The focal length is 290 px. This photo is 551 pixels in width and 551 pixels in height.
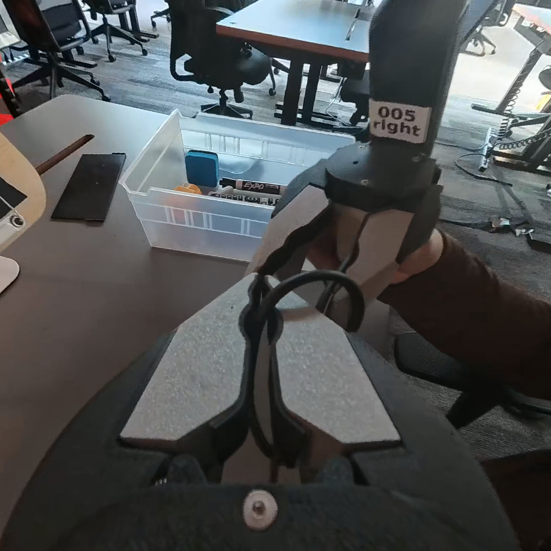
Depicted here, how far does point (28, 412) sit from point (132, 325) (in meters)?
0.12

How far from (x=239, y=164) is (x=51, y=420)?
44.5 centimetres

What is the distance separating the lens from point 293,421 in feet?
0.22

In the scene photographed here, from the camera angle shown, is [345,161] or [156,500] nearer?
[156,500]

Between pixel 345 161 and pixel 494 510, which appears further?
pixel 345 161

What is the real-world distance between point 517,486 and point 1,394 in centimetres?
53.9

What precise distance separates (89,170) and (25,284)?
256 millimetres

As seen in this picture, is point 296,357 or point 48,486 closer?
point 48,486

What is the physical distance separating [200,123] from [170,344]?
47.4cm

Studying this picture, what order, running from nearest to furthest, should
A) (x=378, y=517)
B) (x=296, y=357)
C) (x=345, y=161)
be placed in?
(x=378, y=517)
(x=296, y=357)
(x=345, y=161)

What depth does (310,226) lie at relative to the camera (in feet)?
0.65

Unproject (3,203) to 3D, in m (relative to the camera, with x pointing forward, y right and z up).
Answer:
(0.290, -0.273, 0.070)

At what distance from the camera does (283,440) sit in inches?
2.84

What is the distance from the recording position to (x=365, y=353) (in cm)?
8.7

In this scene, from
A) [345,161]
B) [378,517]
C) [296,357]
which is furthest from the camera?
[345,161]

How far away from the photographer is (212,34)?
67.63 inches

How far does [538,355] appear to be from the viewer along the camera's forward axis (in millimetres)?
311

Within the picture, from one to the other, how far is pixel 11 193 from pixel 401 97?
363 millimetres

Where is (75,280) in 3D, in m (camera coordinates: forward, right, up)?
(0.356, -0.250, -0.007)

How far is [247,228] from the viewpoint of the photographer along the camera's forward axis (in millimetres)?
366

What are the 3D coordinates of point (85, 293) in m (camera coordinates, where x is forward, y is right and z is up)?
(0.344, -0.231, -0.024)

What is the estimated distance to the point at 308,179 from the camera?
0.22m

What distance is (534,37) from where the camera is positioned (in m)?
2.53
